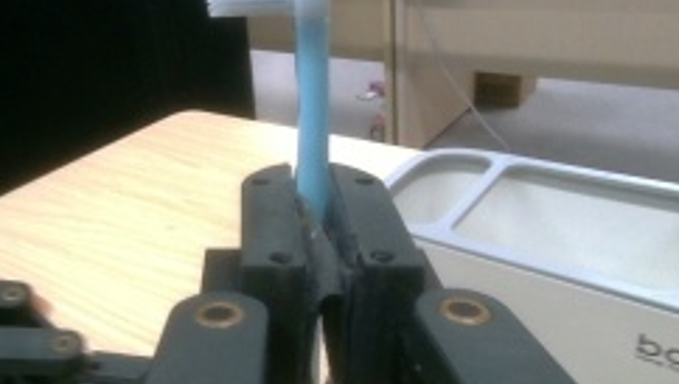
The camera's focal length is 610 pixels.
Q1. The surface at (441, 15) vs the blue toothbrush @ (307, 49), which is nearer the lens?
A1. blue toothbrush @ (307, 49)

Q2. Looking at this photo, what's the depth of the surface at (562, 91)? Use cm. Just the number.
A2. 226

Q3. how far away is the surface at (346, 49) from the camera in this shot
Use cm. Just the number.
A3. 177

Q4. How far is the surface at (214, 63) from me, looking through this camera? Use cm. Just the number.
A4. 148

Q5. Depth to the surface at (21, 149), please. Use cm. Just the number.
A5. 130

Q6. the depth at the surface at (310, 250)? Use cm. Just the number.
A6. 9

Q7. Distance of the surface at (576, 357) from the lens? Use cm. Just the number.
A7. 22

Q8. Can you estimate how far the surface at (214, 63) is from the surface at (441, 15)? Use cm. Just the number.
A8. 59

